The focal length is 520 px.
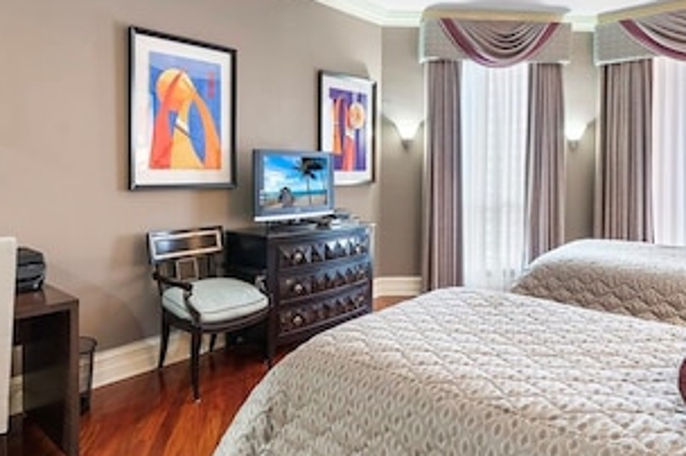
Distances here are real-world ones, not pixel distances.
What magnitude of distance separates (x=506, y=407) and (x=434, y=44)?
4.00 m

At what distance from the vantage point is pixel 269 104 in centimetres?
381

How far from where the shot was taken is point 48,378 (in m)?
2.36

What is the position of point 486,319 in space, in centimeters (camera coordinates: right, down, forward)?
(53, 33, 208)

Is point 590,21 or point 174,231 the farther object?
point 590,21

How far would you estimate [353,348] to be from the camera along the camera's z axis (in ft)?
5.76

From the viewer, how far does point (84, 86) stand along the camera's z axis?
8.96 feet

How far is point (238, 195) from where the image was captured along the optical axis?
368cm

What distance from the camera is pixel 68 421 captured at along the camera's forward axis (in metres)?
2.24

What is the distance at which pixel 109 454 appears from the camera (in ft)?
7.68

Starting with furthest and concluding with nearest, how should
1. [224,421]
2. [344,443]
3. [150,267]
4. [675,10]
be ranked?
[675,10] → [150,267] → [224,421] → [344,443]

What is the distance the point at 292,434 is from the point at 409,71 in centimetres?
397

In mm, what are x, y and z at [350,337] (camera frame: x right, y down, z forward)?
(16, 361, 1841)

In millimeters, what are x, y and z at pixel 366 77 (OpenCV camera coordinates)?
(192, -1398, 4680)

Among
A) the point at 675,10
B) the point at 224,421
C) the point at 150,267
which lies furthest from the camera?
the point at 675,10

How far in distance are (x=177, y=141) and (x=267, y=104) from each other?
86cm

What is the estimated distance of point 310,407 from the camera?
170cm

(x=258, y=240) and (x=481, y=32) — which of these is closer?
(x=258, y=240)

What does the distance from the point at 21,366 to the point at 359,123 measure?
3168mm

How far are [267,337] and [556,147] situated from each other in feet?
11.1

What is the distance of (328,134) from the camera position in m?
4.33

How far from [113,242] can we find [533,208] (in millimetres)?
3854

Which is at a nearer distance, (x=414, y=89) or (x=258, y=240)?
(x=258, y=240)
